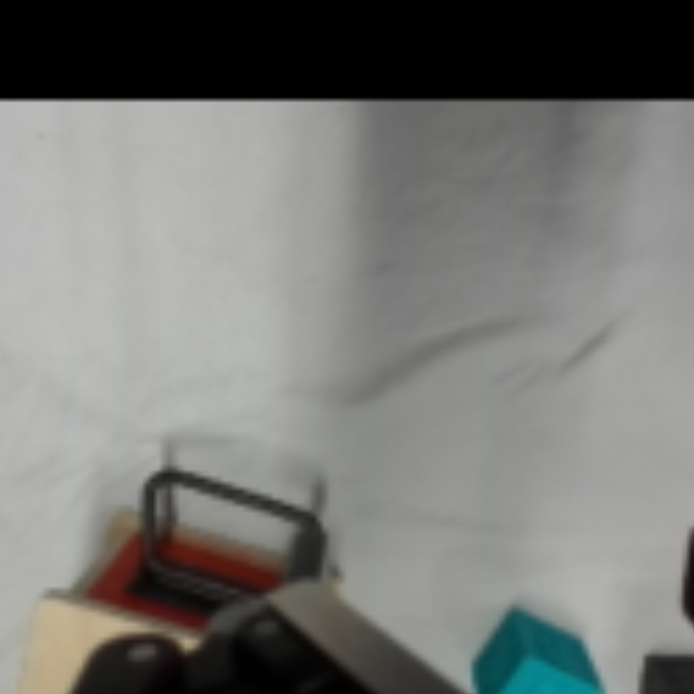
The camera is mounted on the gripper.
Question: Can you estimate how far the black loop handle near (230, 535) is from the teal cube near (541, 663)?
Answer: 21.1cm.

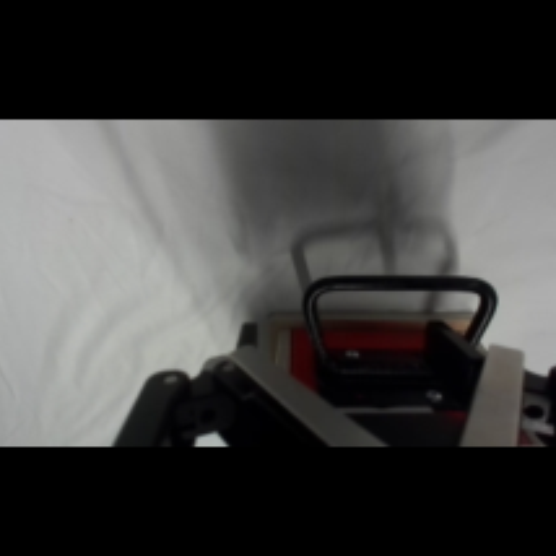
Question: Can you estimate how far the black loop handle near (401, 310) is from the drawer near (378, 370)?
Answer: 6.1cm.

